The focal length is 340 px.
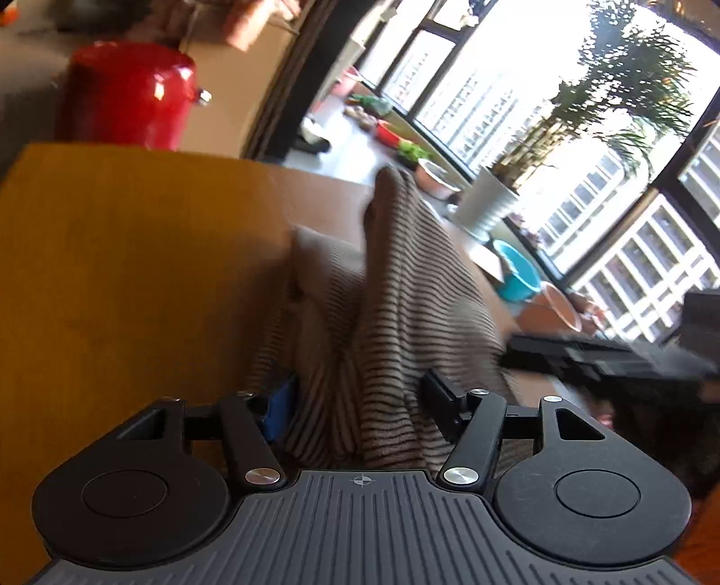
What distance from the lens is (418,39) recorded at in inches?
102.05

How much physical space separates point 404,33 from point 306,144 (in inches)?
92.86

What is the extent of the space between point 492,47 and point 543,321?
2205 millimetres

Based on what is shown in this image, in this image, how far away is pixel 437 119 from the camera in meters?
2.586

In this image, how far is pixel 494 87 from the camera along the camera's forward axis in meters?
2.100

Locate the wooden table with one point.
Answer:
(126, 252)

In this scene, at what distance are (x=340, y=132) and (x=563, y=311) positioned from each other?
1845 mm

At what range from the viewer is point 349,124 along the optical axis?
2.430 metres

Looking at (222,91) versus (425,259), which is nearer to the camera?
(425,259)

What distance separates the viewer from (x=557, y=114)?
4.769ft

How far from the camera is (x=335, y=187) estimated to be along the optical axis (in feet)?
1.223

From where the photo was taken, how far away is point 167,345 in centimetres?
16.1

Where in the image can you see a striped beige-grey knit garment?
[396,288]

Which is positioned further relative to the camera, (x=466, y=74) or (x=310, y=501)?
(x=466, y=74)

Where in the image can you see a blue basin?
[518,270]

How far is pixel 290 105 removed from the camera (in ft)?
3.649

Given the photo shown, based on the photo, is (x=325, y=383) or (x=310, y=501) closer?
(x=310, y=501)

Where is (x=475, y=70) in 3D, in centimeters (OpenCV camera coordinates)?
(93.9, -186.2, 218.9)

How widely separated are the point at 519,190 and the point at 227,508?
7.418 ft

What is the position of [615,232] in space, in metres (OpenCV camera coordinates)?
(1.436, -0.369, 1.482)
